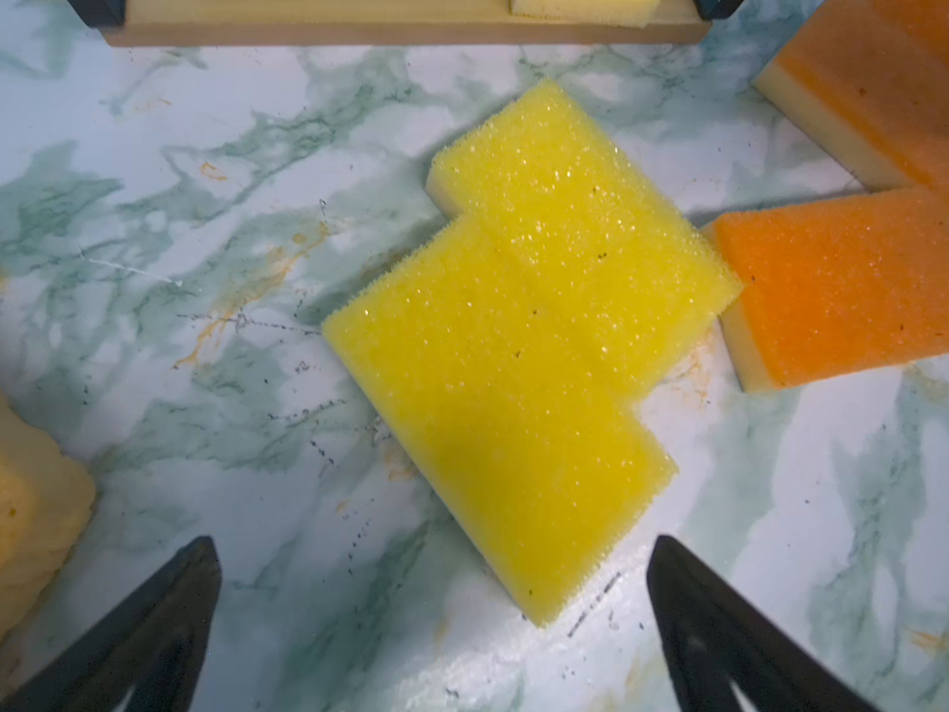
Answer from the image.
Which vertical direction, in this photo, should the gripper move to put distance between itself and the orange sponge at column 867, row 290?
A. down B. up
A
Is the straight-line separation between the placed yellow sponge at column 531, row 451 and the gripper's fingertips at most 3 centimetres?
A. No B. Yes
A
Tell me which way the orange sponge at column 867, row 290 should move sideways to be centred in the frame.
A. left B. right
A
